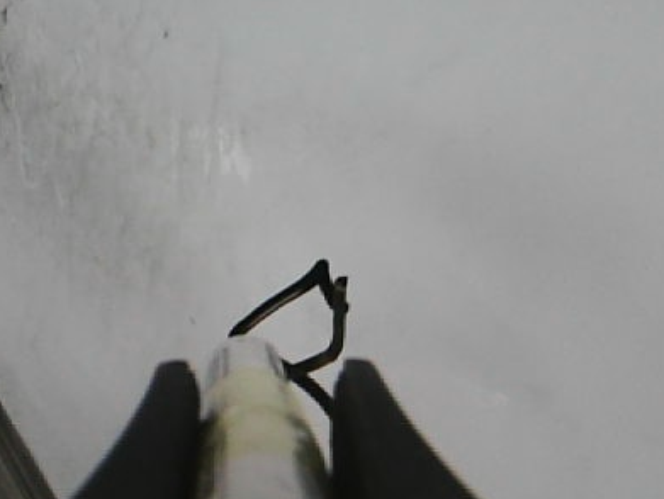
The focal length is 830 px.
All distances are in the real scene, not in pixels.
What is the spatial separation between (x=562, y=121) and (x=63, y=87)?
164 mm

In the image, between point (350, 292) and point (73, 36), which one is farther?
point (73, 36)

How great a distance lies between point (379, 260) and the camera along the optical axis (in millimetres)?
233

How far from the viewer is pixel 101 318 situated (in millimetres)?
258

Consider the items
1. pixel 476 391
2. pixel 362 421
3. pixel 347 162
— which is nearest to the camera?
pixel 362 421

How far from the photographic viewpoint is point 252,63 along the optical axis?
0.26 m

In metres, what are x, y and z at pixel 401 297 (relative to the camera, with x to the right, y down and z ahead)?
(0.019, 0.013, 0.229)

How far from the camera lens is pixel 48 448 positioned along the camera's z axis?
0.26m

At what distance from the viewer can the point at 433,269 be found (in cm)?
22.7

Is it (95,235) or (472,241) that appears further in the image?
(95,235)

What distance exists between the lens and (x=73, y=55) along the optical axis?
279mm

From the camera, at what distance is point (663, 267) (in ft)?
0.68

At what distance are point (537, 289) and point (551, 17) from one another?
0.238 feet

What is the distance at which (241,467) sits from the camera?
93 mm

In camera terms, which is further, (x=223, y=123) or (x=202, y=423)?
(x=223, y=123)

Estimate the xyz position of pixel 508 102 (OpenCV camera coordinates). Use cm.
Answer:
(4.7, -3.9, 22.6)

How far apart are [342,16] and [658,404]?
5.30 inches

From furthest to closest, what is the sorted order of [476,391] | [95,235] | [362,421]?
[95,235]
[476,391]
[362,421]

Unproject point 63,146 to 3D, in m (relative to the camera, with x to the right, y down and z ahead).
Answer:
(-0.091, -0.035, 0.274)

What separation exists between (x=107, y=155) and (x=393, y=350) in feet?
0.38

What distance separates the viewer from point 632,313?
20.8 centimetres

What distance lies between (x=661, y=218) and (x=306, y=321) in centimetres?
9.5

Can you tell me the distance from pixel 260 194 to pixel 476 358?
7.8cm
